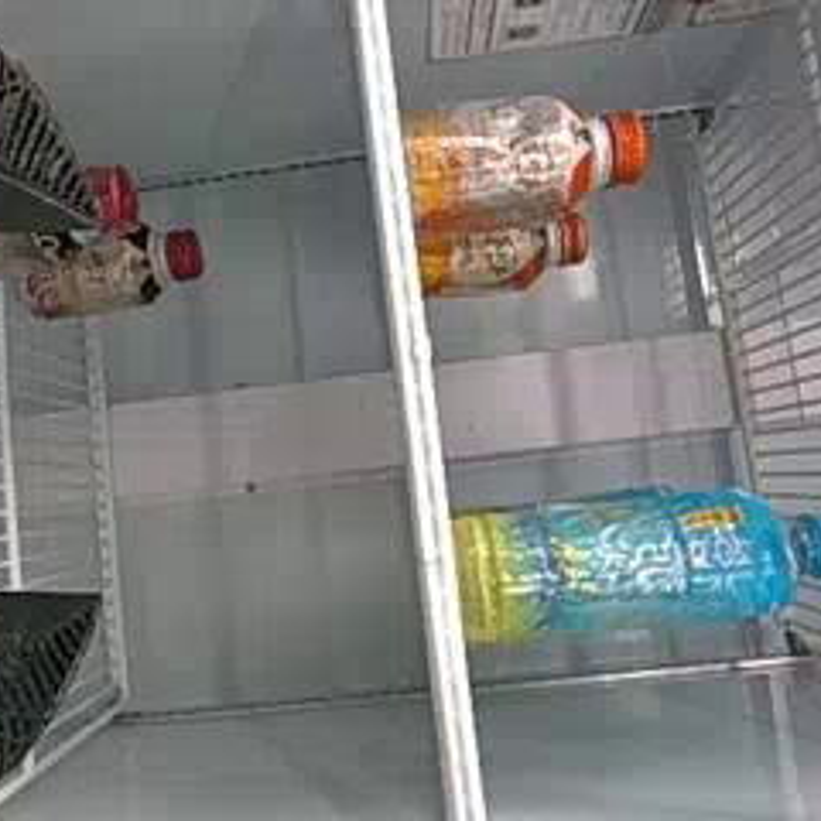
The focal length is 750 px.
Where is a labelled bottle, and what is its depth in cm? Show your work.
Location: (507, 159)
Endpoints: (522, 100), (536, 222)
Size in the image = √((536 - 522)² + (222 - 100)²) = 123 px
True size ≈ 6.2 cm
Depth = focal length · true size / size in the image = 750 · 6.2 / 123 = 37.8 cm
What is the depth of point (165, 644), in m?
0.663
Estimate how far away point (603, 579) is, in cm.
35.0
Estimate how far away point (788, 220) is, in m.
0.570
